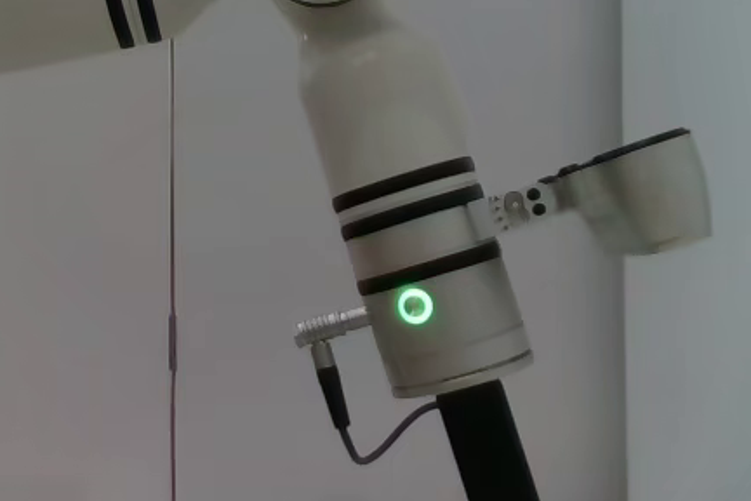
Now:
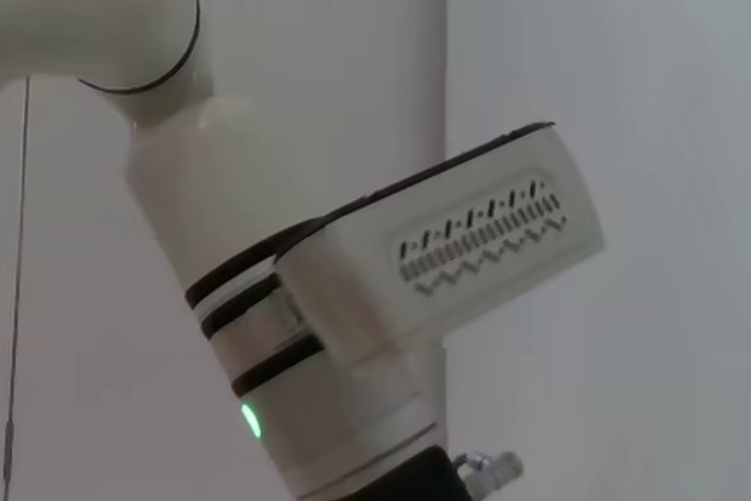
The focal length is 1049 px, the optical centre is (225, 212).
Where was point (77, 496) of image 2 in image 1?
[242, 385]
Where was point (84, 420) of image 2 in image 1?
[245, 311]
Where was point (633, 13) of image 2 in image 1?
out of view
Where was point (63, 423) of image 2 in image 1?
[225, 314]
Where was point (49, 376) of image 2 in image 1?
[208, 269]
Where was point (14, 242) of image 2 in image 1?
[167, 137]
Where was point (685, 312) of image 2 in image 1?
out of view
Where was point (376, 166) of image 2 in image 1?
[543, 38]
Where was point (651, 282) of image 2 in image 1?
out of view
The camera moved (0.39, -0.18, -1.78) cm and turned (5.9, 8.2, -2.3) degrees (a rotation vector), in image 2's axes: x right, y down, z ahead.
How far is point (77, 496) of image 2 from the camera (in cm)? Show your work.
In image 1: (242, 385)
Lens distortion: small
Corrected for the turn = (242, 385) rotated by (-5.9, -8.2, 2.3) degrees = (80, 498)
Disparity in x = 80 - 77 = 3 px, too small to triangulate
Depth by eye ≈ 83.0 cm
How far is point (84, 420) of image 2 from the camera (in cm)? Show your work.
In image 1: (245, 311)
Lens distortion: small
Corrected for the turn = (245, 311) rotated by (-5.9, -8.2, 2.3) degrees = (87, 421)
Disparity in x = 87 - 84 = 3 px, too small to triangulate
Depth by eye ≈ 83.4 cm
